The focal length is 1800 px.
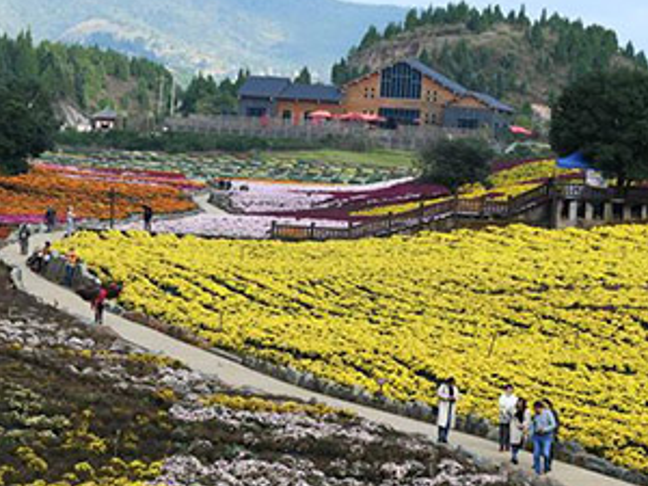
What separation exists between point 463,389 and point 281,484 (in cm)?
1372

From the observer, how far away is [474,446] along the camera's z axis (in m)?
44.2

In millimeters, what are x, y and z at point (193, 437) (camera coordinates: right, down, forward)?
(-2989, 4457, 41402)

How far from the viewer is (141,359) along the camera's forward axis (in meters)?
51.5

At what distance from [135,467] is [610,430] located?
12668mm

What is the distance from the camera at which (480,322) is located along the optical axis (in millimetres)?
65640

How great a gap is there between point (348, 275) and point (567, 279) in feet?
30.8

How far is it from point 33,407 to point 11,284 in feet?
86.3

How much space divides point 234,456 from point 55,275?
33.4 m

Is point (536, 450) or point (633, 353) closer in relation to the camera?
point (536, 450)

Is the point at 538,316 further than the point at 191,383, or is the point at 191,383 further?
the point at 538,316

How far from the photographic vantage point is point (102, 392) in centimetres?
4553

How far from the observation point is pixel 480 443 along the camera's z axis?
4473 centimetres

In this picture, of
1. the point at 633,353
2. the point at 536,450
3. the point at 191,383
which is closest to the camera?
the point at 536,450

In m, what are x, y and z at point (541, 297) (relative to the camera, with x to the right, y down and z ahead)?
(8.67, 2.16, 71.49)

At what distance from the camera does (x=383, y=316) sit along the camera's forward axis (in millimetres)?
66219

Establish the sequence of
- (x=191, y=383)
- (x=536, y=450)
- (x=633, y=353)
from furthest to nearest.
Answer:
(x=633, y=353)
(x=191, y=383)
(x=536, y=450)

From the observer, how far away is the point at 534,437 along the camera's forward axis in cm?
4033

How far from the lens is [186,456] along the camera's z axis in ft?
130

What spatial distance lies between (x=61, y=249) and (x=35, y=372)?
3285 cm

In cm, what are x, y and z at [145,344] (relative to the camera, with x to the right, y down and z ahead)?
(-560, 320, 5702)

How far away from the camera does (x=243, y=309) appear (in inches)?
2624

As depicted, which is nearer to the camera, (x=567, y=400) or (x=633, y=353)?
(x=567, y=400)
